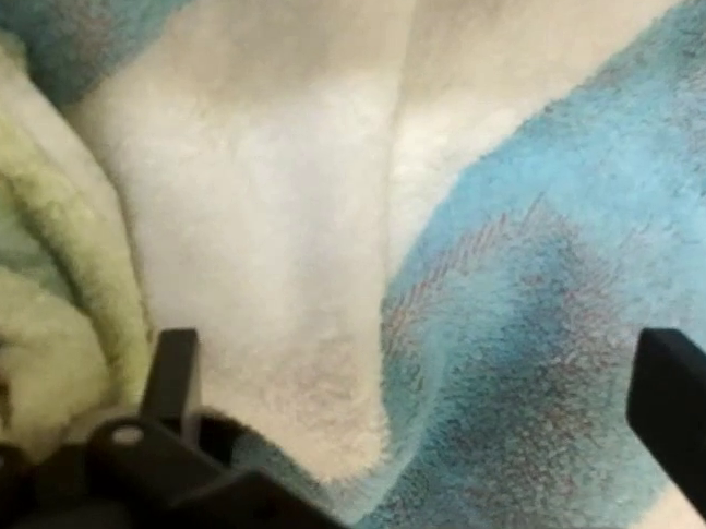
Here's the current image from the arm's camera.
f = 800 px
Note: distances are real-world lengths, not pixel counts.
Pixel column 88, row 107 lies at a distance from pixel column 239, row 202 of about 0.034 m.
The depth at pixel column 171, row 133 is 0.155 m.
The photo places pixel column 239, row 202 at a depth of 0.159 m.
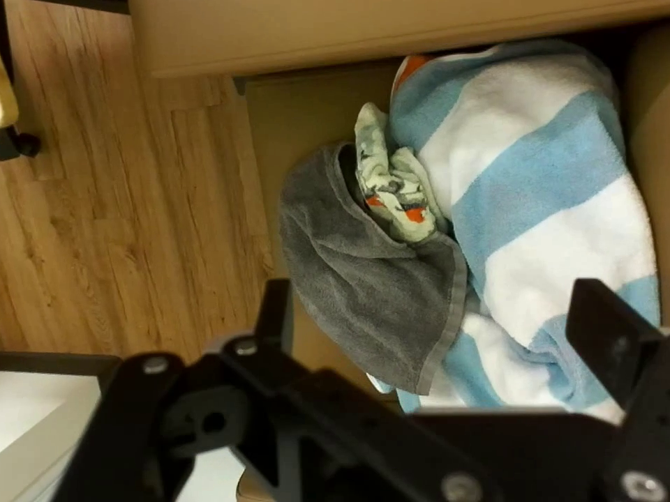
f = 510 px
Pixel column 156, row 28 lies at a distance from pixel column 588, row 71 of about 0.463 m.
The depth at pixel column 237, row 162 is 1.330 m.
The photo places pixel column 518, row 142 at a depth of 0.575 m.
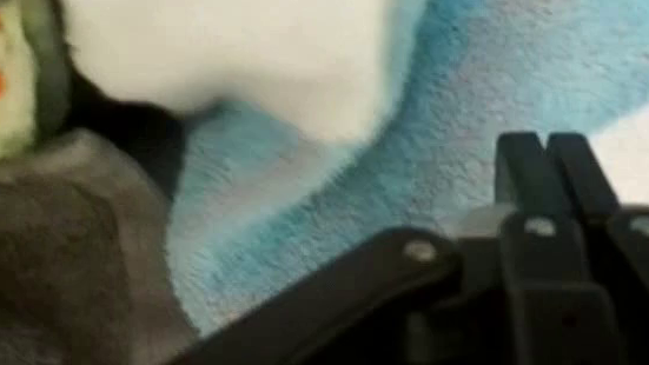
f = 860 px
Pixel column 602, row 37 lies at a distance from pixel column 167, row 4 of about 0.101 m.
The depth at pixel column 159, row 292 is 0.229 m.
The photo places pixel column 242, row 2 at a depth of 0.188 m.
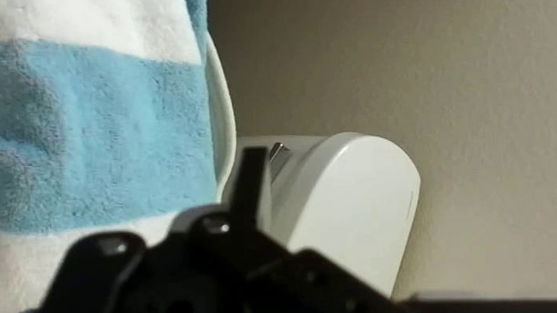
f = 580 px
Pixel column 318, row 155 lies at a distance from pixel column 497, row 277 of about 0.239 m.
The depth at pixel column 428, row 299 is 0.101 m.
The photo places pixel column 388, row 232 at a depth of 0.683 m.
